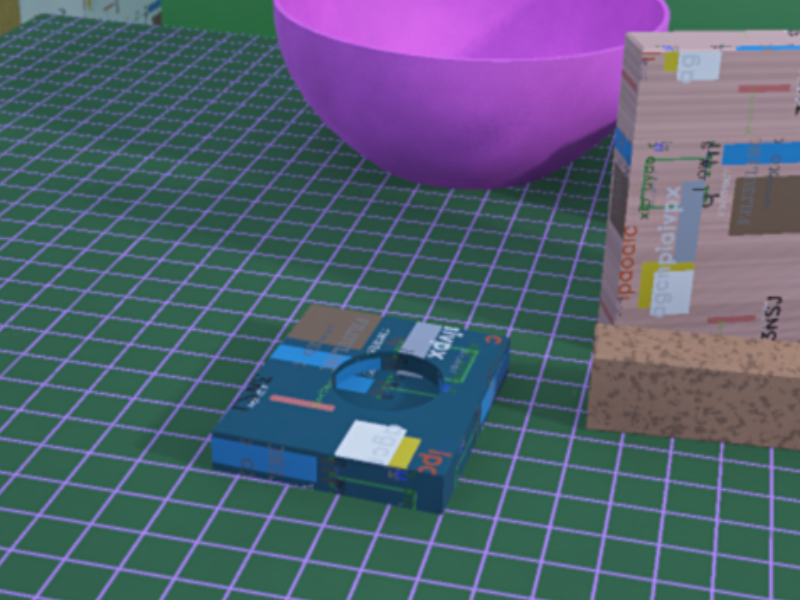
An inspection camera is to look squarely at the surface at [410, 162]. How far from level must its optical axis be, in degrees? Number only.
43
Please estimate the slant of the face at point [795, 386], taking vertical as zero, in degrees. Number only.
1
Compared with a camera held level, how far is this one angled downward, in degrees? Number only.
28
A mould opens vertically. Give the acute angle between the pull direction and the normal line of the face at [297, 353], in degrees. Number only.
0
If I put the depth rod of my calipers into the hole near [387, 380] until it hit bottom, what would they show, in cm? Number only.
0.6
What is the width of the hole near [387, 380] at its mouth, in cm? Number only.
3.2
